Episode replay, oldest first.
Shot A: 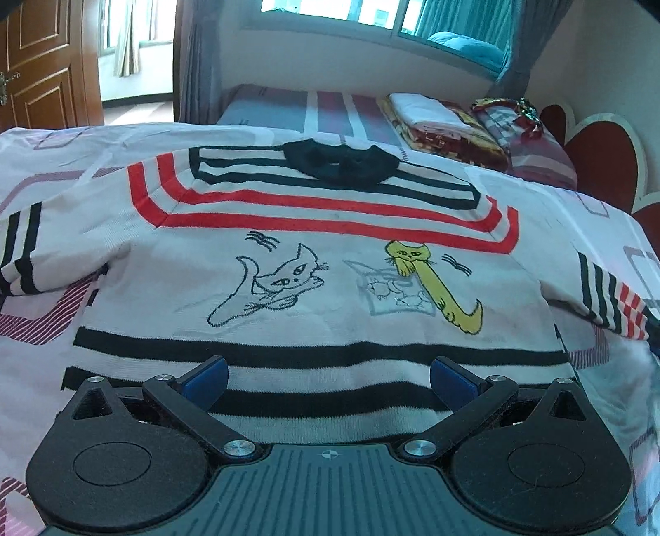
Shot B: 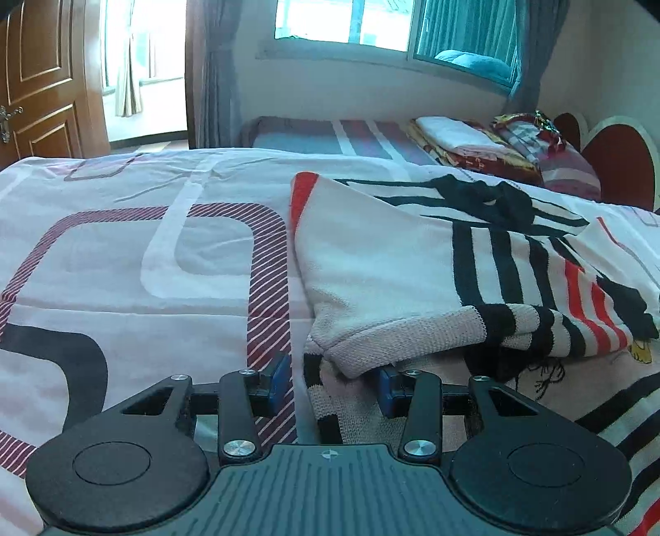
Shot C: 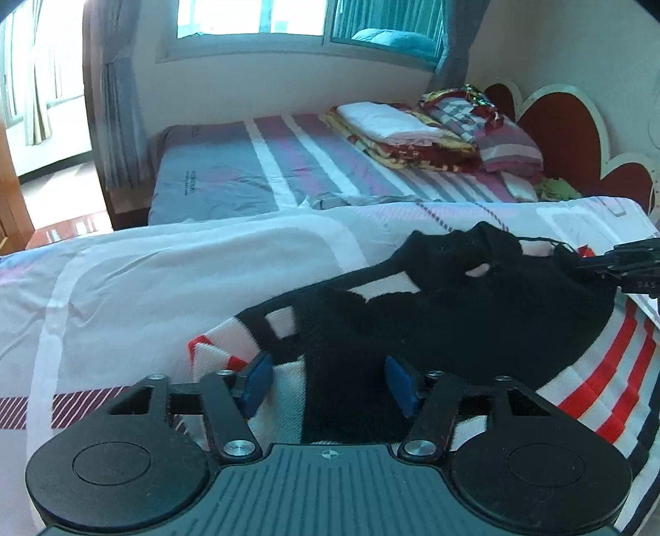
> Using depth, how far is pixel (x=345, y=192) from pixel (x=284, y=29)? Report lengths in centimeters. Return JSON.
{"answer_cm": 113.1}
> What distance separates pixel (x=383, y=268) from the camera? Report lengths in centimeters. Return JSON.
{"answer_cm": 21.0}
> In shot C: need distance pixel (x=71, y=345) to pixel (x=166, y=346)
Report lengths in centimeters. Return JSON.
{"answer_cm": 6.8}
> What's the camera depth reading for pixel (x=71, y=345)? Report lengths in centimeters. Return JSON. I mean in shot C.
{"answer_cm": 13.3}
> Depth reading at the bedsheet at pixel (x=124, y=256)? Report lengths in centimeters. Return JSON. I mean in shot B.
{"answer_cm": 18.5}
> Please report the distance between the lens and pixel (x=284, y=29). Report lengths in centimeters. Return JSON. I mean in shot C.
{"answer_cm": 117.2}
